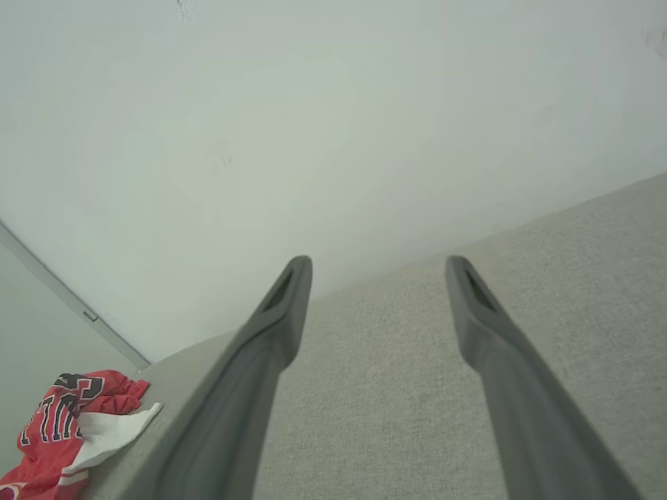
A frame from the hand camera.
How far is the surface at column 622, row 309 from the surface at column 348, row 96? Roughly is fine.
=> 49 centimeters
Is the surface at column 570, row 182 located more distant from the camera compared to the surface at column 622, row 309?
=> yes
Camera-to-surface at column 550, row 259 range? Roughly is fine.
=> 32 centimeters
